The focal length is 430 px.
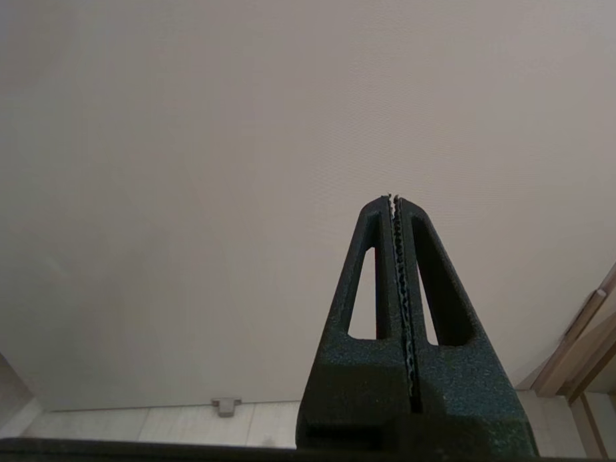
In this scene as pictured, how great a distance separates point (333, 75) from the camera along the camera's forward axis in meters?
0.390

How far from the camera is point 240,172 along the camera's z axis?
1.501 feet

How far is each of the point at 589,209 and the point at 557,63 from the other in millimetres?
214

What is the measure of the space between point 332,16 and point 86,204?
0.320m

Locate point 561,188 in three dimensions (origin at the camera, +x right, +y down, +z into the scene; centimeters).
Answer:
(30.1, -5.0, 48.2)

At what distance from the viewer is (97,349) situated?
2.191 ft

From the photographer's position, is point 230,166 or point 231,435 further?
point 231,435

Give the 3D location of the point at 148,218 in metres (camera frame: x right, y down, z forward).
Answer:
(-0.174, -0.014, 0.497)

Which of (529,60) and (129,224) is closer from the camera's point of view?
(529,60)

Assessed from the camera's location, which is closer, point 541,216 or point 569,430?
point 541,216

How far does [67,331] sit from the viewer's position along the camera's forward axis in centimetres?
63.7

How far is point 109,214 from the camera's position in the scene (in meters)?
0.491

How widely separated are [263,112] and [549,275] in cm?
46.1

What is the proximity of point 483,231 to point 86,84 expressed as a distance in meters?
0.452

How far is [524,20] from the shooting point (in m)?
0.360

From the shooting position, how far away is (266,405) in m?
0.809

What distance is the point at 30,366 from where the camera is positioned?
2.272ft
